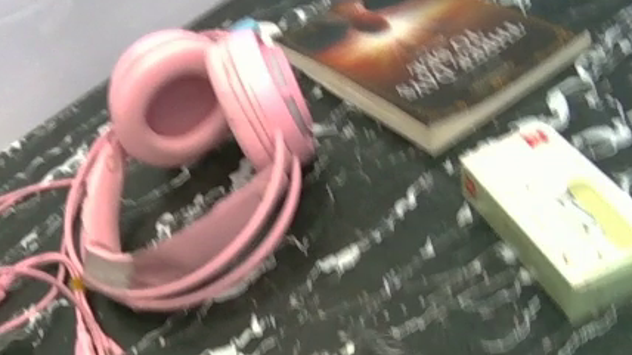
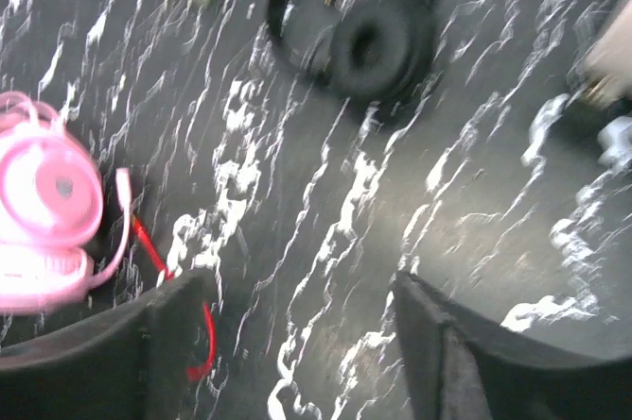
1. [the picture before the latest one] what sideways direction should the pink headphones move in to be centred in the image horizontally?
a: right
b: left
a: right
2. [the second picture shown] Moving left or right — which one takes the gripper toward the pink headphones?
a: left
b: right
a: left
